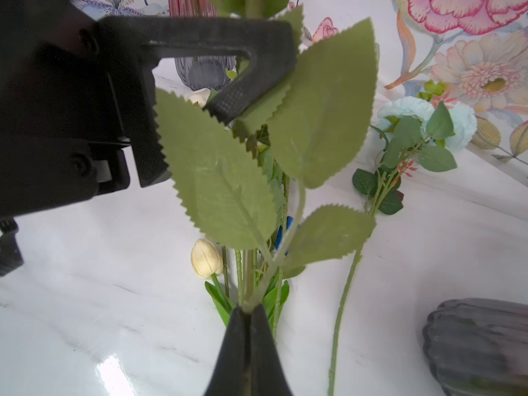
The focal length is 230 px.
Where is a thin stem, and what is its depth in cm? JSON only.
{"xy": [333, 375], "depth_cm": 23.7}
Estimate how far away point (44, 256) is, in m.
0.296
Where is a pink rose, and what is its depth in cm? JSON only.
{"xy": [477, 16], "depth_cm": 28.9}
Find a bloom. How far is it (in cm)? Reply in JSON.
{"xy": [497, 71], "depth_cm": 30.3}
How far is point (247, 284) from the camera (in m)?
0.090
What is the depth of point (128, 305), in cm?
27.0
